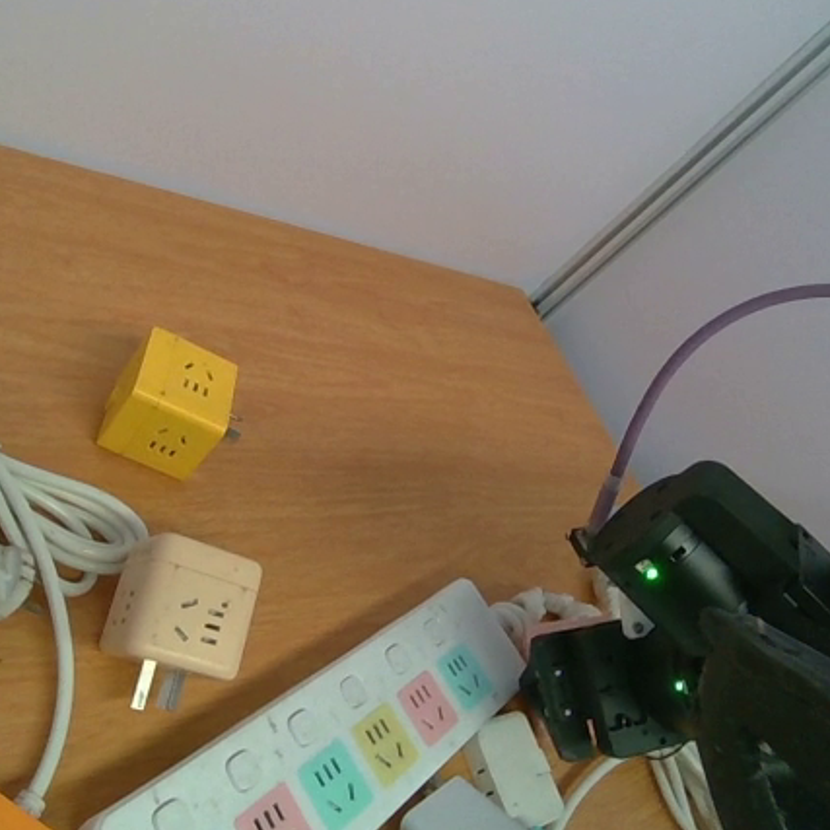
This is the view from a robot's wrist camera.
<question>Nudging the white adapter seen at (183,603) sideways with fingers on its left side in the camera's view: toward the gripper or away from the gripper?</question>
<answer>toward the gripper</answer>
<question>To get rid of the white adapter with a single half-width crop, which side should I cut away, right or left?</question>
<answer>left</answer>
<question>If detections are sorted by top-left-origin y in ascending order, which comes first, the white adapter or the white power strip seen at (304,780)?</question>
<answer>the white adapter</answer>
